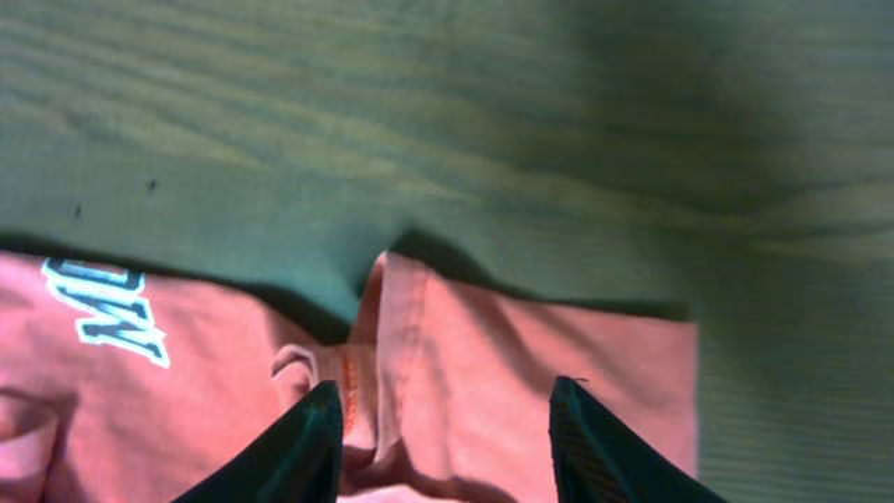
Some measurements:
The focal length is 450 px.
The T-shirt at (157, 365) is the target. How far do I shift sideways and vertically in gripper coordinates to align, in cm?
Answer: left 13.7 centimeters, then down 6.8 centimeters
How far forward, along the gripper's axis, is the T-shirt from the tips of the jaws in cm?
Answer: around 9.9 centimeters
